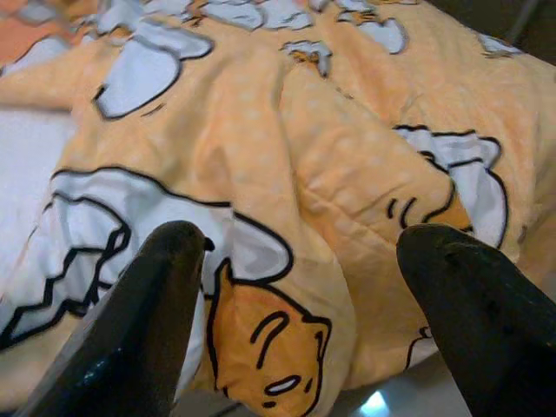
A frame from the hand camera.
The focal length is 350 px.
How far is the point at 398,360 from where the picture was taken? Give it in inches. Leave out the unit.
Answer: 16.5
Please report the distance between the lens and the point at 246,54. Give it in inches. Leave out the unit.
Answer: 14.5
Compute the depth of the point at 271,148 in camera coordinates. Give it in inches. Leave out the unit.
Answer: 12.1
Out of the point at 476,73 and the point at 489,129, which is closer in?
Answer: point at 489,129
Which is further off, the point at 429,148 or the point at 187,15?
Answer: point at 187,15
